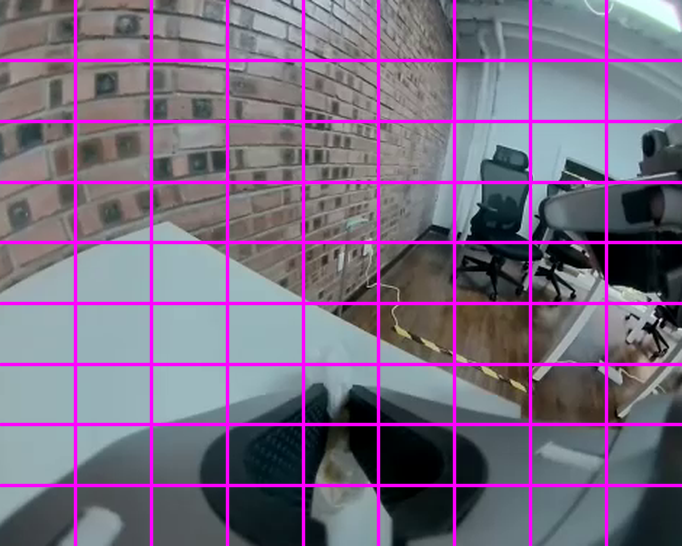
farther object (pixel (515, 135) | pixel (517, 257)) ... pixel (515, 135)
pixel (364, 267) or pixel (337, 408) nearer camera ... pixel (337, 408)
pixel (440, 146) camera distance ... 2.1m
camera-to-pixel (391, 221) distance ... 1.5m
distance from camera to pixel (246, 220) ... 0.6m
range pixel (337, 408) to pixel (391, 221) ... 1.5m
